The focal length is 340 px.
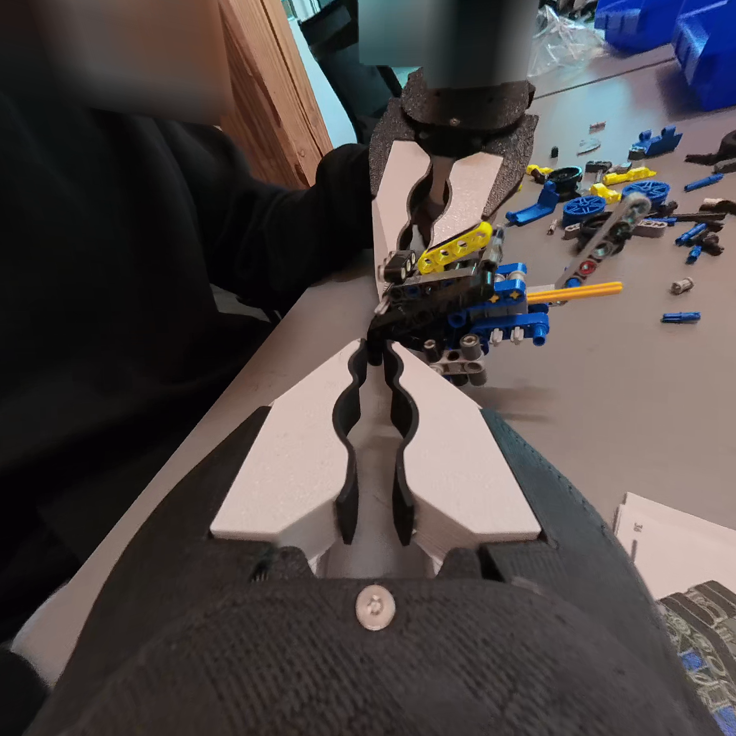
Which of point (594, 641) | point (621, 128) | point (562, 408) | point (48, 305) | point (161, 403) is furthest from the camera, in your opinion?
point (621, 128)

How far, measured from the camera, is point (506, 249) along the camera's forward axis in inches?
11.67

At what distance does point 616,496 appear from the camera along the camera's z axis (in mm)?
143

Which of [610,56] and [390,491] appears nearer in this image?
[390,491]

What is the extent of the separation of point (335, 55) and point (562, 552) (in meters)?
1.54

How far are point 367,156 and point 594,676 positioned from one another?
0.34 meters

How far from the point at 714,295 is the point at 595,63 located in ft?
2.16

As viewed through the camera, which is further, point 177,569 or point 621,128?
point 621,128

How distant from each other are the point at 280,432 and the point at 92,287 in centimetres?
25.7

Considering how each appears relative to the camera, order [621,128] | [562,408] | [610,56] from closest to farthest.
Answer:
[562,408], [621,128], [610,56]

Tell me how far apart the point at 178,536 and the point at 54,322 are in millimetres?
257

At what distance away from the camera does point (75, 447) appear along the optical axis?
0.25 meters

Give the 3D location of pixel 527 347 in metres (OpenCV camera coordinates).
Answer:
(0.103, -0.013, 0.214)

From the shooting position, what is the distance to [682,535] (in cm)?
12.6

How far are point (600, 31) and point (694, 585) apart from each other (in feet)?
3.12

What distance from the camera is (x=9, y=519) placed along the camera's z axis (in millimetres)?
238

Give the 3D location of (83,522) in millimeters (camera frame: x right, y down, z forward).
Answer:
(-206, 112, 247)

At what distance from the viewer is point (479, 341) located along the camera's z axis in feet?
0.47

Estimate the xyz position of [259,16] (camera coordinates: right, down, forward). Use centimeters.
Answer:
(-20.9, -68.4, 67.1)

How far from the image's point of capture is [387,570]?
0.15 m

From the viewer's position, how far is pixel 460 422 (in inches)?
3.48

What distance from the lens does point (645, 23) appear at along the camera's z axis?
0.51 meters

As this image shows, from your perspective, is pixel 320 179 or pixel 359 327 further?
pixel 320 179
